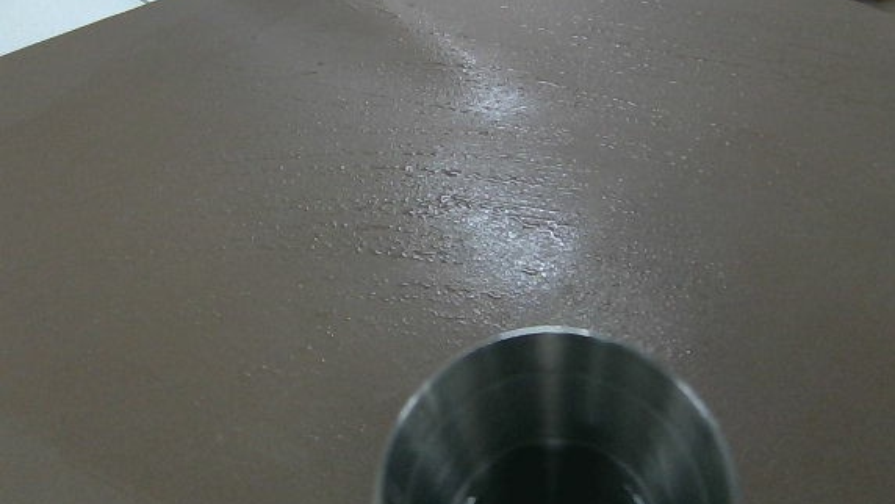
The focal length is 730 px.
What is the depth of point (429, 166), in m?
0.318
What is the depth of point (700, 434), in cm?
10.2
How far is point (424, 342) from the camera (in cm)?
24.8
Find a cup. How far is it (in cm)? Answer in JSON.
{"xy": [554, 434], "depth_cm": 13.1}
